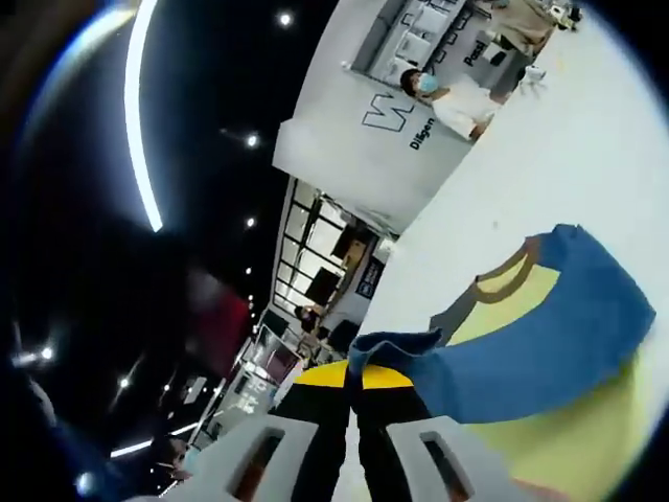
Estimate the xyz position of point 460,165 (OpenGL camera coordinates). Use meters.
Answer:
(0.483, 0.411, -0.792)

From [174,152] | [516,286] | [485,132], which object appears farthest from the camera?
[174,152]

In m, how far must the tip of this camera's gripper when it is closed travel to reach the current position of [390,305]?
0.63

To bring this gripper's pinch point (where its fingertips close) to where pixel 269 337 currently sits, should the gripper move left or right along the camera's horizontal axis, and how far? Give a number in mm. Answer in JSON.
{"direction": "left", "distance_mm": 357}

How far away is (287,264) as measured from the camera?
544.0 centimetres

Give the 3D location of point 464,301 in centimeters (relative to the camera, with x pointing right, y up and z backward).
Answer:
(20.5, -7.0, -34.4)

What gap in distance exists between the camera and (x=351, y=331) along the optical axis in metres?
2.86

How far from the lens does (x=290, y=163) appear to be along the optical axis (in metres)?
2.90

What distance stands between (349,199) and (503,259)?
2831 millimetres

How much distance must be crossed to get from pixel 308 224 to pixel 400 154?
256.1 centimetres

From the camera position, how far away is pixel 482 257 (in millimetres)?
365

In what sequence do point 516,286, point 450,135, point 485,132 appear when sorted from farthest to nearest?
point 450,135 → point 485,132 → point 516,286

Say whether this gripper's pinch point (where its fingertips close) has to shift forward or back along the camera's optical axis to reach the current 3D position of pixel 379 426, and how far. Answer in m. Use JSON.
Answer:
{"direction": "back", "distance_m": 0.068}

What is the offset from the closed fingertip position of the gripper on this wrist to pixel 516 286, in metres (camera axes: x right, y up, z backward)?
(0.221, 0.022, -0.109)

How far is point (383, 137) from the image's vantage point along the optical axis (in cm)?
237.4

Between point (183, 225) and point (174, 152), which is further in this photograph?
point (183, 225)

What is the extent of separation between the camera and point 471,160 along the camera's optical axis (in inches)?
26.86

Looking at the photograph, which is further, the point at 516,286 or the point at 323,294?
the point at 323,294

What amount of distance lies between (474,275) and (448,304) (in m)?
0.08

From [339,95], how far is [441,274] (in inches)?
105.17

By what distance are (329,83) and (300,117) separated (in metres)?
0.62

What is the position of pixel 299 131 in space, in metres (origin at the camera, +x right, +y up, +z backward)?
(-0.650, 1.761, -2.553)

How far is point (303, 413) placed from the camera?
64 millimetres

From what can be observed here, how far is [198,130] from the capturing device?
160.8cm

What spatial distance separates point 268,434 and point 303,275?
219.78 inches

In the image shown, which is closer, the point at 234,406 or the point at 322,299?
the point at 322,299

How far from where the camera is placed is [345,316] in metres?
2.80
